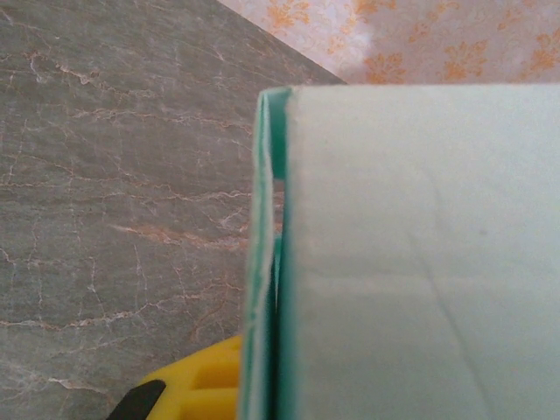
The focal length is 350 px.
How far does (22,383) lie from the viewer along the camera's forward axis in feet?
0.45

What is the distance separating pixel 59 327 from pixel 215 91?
218 mm

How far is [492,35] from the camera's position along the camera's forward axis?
38.5 cm

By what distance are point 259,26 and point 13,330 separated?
0.38 meters

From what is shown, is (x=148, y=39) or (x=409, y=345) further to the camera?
(x=148, y=39)

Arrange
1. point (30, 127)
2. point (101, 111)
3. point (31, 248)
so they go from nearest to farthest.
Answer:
1. point (31, 248)
2. point (30, 127)
3. point (101, 111)

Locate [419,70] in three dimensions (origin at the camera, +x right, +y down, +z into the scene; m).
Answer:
(0.178, -0.174, 0.424)

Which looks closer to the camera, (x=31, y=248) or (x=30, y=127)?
(x=31, y=248)

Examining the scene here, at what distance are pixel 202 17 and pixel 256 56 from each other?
0.07 metres

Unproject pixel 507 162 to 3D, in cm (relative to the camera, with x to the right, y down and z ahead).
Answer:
(3.1, -0.7, 4.6)

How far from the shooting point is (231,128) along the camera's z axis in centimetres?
28.4

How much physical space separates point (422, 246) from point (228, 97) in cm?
28.9

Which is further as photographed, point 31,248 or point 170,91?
point 170,91

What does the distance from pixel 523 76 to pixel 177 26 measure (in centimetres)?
40.7

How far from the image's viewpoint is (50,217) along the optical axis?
0.18m

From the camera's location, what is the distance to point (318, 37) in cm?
40.7

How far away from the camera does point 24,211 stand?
0.17 meters

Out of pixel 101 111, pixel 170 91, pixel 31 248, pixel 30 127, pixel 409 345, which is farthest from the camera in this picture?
pixel 170 91

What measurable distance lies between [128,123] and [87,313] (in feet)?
0.43

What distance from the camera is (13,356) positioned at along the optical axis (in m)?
0.14

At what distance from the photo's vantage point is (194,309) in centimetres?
19.0

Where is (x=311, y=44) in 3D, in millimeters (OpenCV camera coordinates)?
(44, -201, 413)

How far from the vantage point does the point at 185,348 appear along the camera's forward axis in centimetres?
17.7
